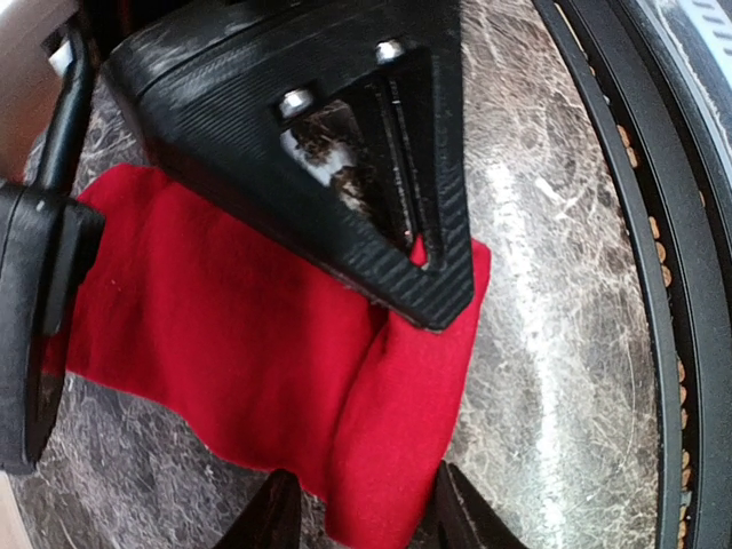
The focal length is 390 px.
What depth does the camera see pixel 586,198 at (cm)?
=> 11.2 cm.
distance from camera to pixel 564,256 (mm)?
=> 110 mm.
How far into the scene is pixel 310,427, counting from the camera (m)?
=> 0.105 m.
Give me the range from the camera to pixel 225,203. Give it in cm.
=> 6.4 cm.
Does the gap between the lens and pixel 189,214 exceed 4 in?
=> Yep.
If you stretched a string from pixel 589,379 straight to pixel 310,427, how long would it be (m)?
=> 0.085 m.
